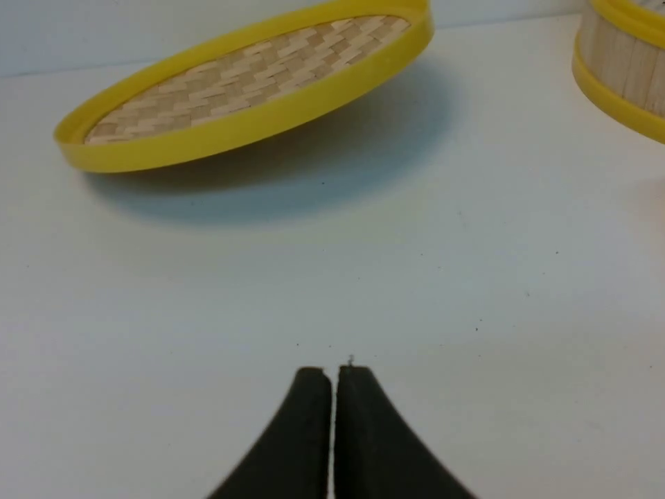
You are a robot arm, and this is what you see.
1. At what distance from the camera does the bare white desk at (219, 291) appear? [mm]
327
2. How far off is point (576, 272) from whoever took this picture? [mm]
319
3. what is distance of point (25, 138) to the camera
[mm]
468
4. Please tell me the depth of point (544, 346) as seen from the camera. [mm]
284
5. is point (17, 353) closer than 700mm to the camera
Yep
6. Which one's nearer, point (396, 169) or point (470, 235)?
point (470, 235)
7. Estimate the camera's range to point (370, 395). [mm]
101
